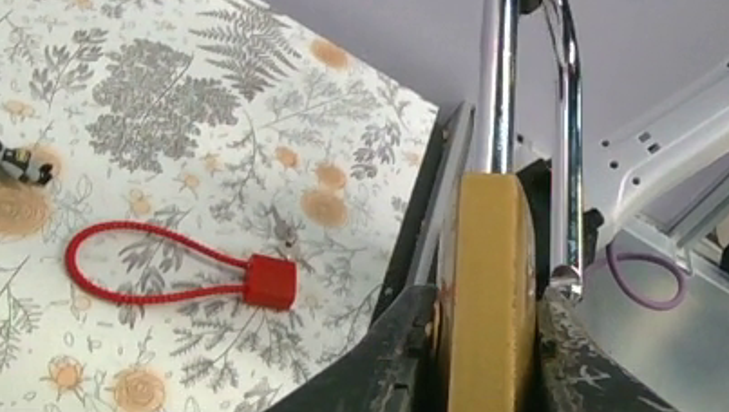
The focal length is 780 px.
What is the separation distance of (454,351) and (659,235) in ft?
2.66

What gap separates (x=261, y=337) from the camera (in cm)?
51.8

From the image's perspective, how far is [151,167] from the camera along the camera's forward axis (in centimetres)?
57.6

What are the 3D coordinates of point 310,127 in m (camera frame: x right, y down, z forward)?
(-0.044, -0.068, 0.690)

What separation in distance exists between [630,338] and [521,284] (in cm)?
63.1

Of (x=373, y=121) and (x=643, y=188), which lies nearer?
(x=643, y=188)

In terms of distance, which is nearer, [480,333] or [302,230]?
[480,333]

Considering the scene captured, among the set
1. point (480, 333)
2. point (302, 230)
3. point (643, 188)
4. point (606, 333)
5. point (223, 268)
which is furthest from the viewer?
point (606, 333)

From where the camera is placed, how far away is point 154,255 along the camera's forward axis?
1.725ft

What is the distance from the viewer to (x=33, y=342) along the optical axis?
451 mm

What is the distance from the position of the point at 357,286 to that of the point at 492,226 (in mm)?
478

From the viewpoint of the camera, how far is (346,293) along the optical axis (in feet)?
1.90

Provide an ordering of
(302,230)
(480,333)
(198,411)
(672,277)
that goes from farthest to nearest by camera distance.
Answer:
(672,277) → (302,230) → (198,411) → (480,333)

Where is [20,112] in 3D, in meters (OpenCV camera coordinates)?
(-0.224, -0.062, 0.558)

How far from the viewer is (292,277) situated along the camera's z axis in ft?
1.77

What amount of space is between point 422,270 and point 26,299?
11.05 inches

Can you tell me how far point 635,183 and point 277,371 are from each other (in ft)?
0.86

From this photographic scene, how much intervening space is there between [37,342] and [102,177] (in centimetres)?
13.4

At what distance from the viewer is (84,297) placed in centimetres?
48.3

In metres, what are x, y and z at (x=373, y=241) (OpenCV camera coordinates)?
(0.010, 0.028, 0.630)

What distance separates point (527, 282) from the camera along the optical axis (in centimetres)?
11.9

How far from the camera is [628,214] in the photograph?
19.69 inches

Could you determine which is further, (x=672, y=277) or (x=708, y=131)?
(x=672, y=277)
